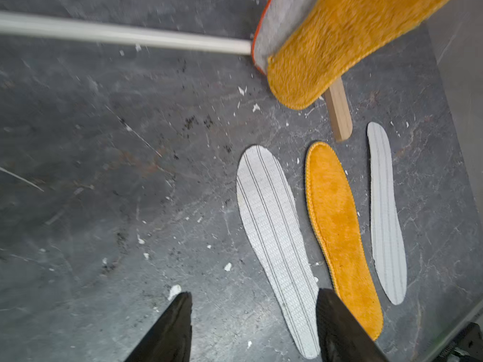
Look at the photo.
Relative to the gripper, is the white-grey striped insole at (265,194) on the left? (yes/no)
no
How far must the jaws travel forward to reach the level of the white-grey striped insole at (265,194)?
Close to 6.5 inches.
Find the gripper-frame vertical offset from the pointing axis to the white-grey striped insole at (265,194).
It's 2.1 inches down.
